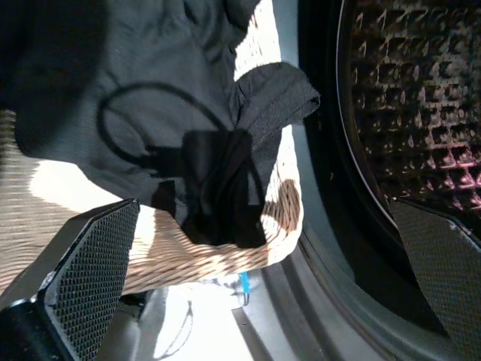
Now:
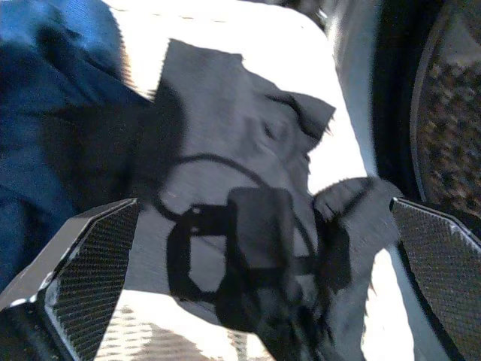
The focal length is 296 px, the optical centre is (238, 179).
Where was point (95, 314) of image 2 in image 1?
on the gripper
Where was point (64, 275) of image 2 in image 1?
on the gripper
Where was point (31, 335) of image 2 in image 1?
on the gripper
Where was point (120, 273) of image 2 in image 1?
on the gripper
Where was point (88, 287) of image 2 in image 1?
on the gripper
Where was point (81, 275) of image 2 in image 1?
on the gripper
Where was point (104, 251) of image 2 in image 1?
on the gripper
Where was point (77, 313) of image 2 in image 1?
on the gripper
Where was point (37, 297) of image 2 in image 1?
on the gripper
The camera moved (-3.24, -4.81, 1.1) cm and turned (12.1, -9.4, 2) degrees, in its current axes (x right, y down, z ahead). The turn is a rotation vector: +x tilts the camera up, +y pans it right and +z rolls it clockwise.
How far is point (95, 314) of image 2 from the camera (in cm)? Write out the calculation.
Same point in image 1: it moves with the camera, so can't triangulate
Estimated depth ≈ 7.7 cm
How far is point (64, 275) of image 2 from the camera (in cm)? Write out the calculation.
Same point in image 1: it moves with the camera, so can't triangulate
Estimated depth ≈ 6.5 cm
